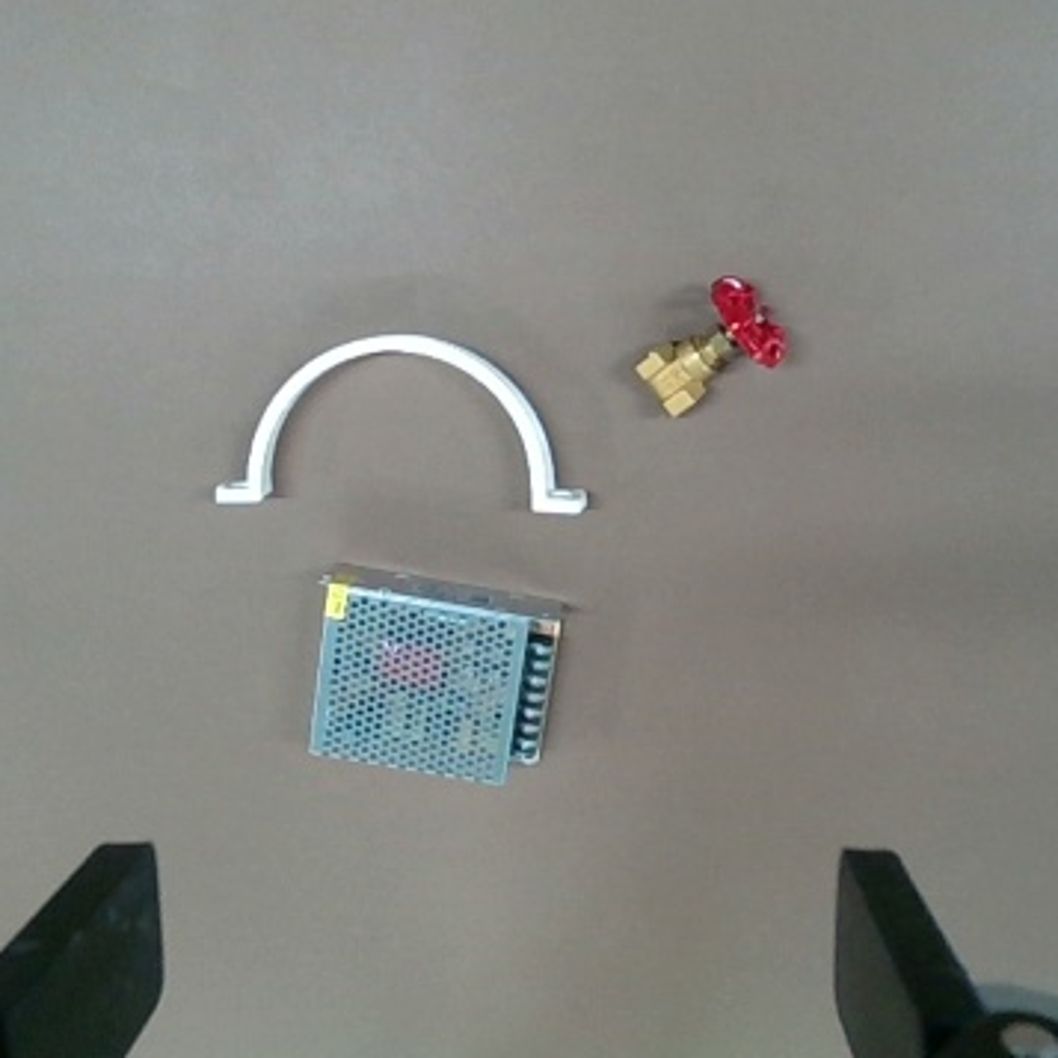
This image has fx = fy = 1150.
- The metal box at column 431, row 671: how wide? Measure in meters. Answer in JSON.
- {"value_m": 0.126}
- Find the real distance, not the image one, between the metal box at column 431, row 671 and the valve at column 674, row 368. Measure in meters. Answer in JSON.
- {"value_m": 0.207}
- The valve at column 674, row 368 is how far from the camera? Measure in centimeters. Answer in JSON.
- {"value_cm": 59.3}
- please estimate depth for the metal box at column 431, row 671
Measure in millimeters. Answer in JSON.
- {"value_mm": 620}
